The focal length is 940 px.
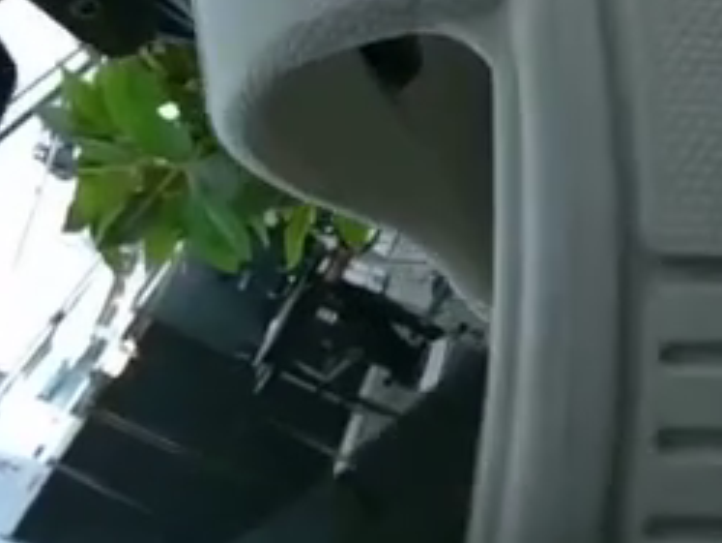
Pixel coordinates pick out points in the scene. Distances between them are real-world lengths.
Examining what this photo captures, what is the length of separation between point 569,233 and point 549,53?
13mm

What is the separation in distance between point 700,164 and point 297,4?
35mm

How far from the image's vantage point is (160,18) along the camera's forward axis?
167 mm

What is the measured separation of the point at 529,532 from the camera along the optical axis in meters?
0.07

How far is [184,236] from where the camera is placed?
1.521 feet

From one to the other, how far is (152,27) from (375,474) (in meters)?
0.12

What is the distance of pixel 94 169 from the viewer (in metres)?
0.45

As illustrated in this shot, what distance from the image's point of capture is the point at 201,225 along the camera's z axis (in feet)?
1.46

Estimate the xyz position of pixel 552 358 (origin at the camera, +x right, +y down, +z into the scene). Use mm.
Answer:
(14, 6, 66)

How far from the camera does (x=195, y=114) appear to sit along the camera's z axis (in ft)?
1.35

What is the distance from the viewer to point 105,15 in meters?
0.17

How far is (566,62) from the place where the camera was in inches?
2.60

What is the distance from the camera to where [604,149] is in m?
0.07

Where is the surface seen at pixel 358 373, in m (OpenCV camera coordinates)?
(0.006, 0.517, 4.926)

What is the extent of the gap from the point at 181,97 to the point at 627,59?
0.37 m

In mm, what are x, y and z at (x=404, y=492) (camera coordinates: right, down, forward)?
(4, 16, 72)
